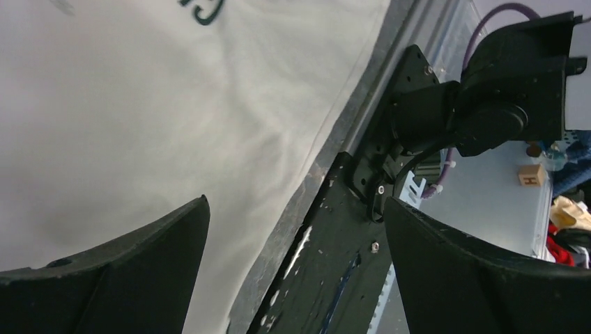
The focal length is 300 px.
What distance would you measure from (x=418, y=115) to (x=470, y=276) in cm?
22.6

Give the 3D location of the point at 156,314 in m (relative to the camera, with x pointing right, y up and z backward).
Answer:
(-0.045, -0.046, -0.093)

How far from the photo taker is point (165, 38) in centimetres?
18.3

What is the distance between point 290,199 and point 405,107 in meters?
0.149

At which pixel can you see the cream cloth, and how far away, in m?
(153, 125), 0.173 m

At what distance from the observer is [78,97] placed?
0.501 ft

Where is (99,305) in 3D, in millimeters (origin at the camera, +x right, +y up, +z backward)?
(-45, -31, -67)

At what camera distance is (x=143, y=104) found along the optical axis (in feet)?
0.562

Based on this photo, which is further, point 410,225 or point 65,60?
point 65,60

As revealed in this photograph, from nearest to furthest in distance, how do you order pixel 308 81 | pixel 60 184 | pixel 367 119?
pixel 60 184
pixel 308 81
pixel 367 119

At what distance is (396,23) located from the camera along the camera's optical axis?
0.338m

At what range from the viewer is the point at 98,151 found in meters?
0.154

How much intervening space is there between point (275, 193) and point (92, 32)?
146mm

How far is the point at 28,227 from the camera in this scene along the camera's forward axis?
140 millimetres

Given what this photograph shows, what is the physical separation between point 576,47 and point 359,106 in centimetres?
15.7

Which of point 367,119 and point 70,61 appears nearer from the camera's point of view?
point 70,61

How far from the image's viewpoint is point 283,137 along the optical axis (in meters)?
0.227

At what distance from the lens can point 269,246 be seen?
0.220 metres
